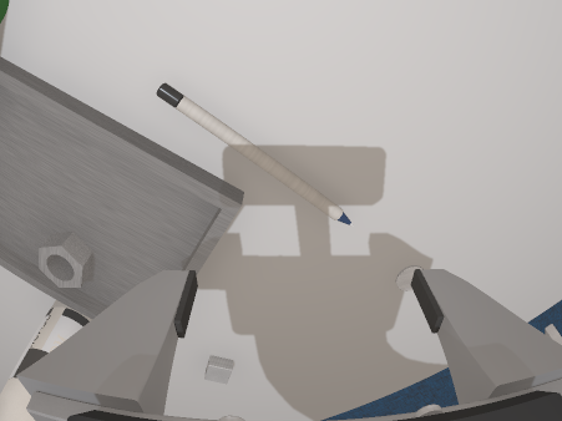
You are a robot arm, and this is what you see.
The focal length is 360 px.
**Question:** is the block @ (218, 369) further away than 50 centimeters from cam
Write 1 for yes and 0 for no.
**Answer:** 0

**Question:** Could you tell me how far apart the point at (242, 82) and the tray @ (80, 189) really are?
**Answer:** about 11 centimeters

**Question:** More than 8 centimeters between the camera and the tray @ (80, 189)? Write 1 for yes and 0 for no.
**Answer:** 1

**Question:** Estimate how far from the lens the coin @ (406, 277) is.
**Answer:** about 22 centimeters

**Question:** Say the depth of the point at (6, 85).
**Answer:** about 14 centimeters

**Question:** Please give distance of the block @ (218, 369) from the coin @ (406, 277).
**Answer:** about 15 centimeters

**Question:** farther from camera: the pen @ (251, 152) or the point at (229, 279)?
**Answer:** the point at (229, 279)

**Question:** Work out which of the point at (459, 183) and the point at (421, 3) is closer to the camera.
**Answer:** the point at (421, 3)

